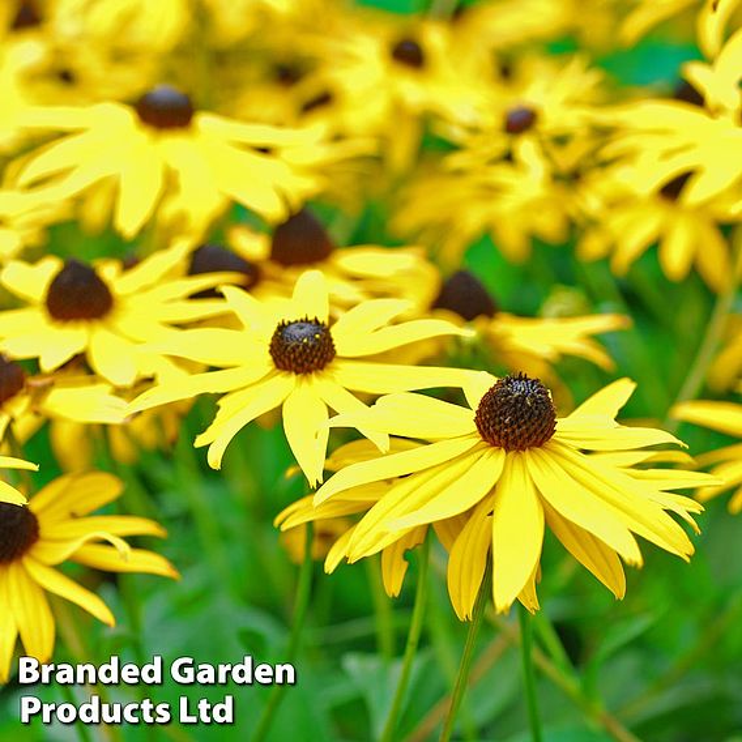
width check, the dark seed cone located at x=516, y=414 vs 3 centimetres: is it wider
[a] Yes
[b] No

[b] No

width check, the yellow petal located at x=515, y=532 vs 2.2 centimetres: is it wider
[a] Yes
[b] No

[b] No

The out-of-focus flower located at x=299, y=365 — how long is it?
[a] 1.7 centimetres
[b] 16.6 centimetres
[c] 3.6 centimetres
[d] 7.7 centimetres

[d] 7.7 centimetres

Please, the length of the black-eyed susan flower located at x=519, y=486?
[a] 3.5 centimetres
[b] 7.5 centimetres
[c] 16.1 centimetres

[b] 7.5 centimetres

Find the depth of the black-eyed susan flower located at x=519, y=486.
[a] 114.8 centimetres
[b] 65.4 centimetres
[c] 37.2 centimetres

[c] 37.2 centimetres

